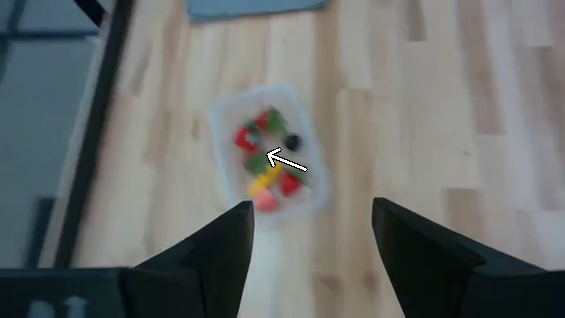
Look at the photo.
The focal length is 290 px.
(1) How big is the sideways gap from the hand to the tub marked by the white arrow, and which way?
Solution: 0.033 metres left.
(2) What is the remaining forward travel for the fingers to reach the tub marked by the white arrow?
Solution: 0.270 metres.
